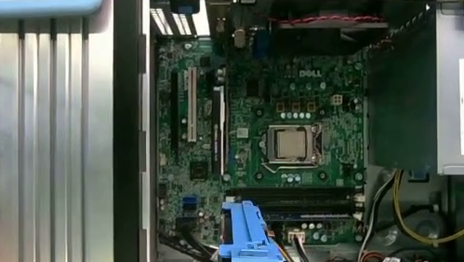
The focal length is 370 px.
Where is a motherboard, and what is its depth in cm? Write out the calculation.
Pixel: (265, 130)
Opposite edges: (158, 140), (364, 142)
Apparent span = sqrt((364 - 158)^2 + (142 - 140)^2) = 206 px
Actual span: about 24.3 cm
Depth = focal length * actual span / apparent span = 370 * 24.3 / 206 = 43.6 cm
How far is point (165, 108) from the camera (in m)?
0.436
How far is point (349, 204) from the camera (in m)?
0.429
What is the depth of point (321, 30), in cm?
31.1
